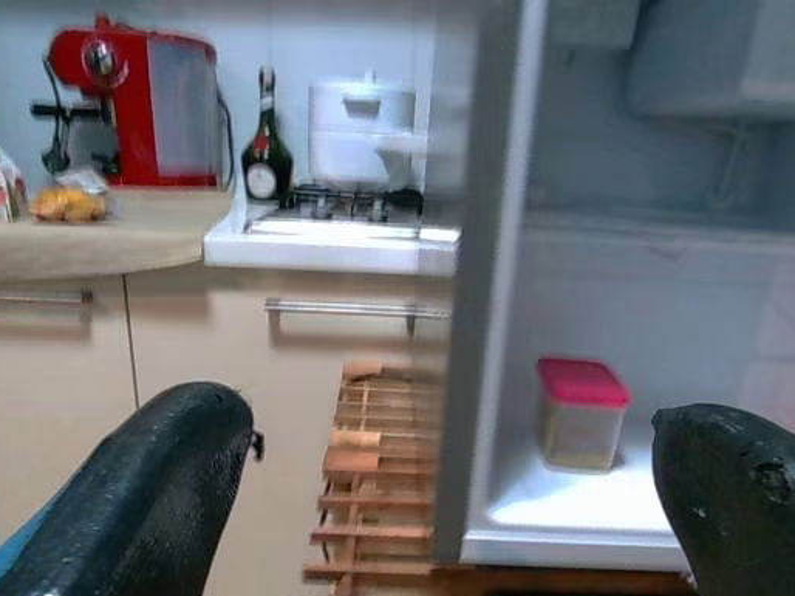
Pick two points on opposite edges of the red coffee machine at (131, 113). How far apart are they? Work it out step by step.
Real size: about 24.4 cm
Opposite edges: (118, 182), (147, 30)
Size in pixels = sqrt((147 - 118)^2 + (182 - 30)^2) = 155 px
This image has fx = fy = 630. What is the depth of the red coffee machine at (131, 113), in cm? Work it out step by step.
Depth = focal length * real size / size in pixels = 630 * 24.4 / 155 = 99.2 cm
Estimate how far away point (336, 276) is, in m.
0.796
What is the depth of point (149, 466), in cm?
7.0
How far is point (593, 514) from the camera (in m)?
0.456
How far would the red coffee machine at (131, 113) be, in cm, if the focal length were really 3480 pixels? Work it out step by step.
Depth = focal length * real size / size in pixels = 3480 * 24.4 / 155 = 547.8 cm
